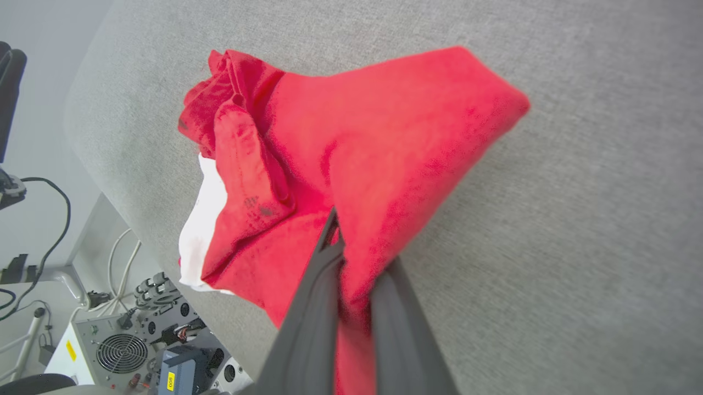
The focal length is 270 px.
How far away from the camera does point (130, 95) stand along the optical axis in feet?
1.094

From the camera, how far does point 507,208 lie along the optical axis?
140mm

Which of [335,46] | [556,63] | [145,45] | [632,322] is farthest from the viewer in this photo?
[145,45]

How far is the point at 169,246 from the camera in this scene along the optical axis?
0.261m

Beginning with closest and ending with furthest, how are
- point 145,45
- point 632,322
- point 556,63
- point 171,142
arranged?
point 632,322 → point 556,63 → point 171,142 → point 145,45

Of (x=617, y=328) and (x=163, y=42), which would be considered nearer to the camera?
(x=617, y=328)

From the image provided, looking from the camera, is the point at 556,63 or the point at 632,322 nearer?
the point at 632,322

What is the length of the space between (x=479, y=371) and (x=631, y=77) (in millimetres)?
169

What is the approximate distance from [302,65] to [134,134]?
24.4cm

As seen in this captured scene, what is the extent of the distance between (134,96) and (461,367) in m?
0.437

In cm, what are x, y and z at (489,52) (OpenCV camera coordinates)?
(8.3, -8.4, 15.8)

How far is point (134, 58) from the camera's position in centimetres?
34.7

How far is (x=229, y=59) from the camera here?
0.199 m

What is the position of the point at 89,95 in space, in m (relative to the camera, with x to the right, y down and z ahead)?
(-0.407, -0.153, 0.401)

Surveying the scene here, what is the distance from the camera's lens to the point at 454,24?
0.561ft

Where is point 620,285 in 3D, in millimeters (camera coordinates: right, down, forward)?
(124, 42, 116)

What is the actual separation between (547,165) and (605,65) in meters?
0.062

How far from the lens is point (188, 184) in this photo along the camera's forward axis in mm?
257

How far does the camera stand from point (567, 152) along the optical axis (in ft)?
0.436

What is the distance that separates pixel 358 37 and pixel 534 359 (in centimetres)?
22.7

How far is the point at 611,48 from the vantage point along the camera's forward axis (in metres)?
0.134

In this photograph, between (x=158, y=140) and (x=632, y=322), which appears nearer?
(x=632, y=322)

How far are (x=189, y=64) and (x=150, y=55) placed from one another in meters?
0.094
